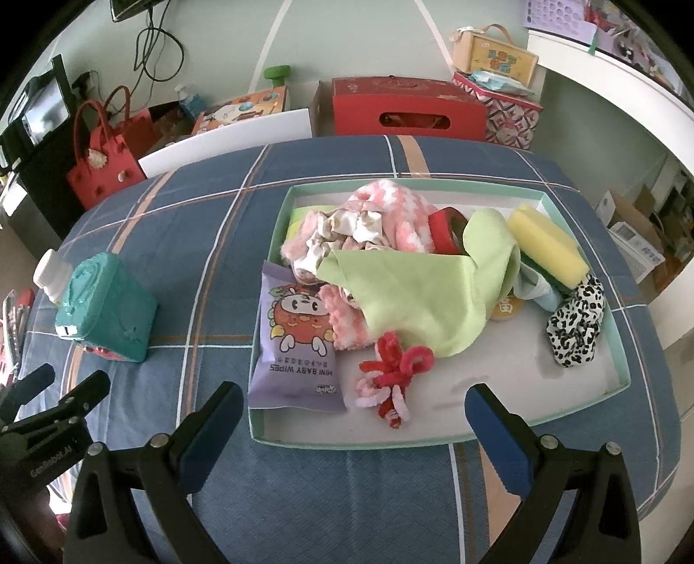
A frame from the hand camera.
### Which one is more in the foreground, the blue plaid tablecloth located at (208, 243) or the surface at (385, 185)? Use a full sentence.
In the depth comparison of the blue plaid tablecloth located at (208, 243) and the surface at (385, 185), the closer one is the surface at (385, 185).

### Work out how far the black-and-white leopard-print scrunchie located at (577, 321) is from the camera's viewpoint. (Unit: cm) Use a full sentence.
The range from the camera to the black-and-white leopard-print scrunchie located at (577, 321) is 14.9 cm.

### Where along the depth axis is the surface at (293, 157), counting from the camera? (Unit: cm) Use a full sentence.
The surface at (293, 157) appears at a camera distance of 34.3 cm.

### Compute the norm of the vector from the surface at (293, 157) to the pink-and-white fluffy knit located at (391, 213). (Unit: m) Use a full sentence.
The surface at (293, 157) and the pink-and-white fluffy knit located at (391, 213) sit about 0.248 m from each other.

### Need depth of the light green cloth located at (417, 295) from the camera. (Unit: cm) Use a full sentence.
From the viewpoint of this photo, the light green cloth located at (417, 295) is 15.5 cm away.

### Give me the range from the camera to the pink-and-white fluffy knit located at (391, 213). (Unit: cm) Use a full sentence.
Along the camera's viewing axis, the pink-and-white fluffy knit located at (391, 213) is 18.2 cm out.

